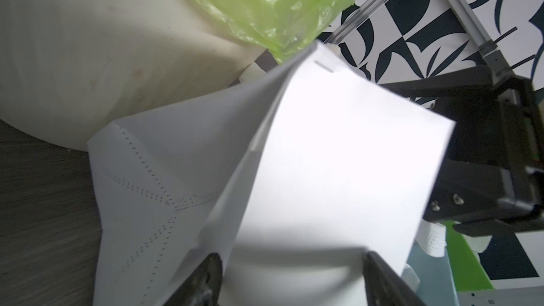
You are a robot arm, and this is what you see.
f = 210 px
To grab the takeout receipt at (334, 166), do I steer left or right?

Right.

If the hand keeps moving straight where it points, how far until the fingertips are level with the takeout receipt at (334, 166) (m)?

Approximately 0.006 metres.

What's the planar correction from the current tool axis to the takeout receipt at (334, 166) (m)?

Right 0.017 metres, then up 0.045 metres.

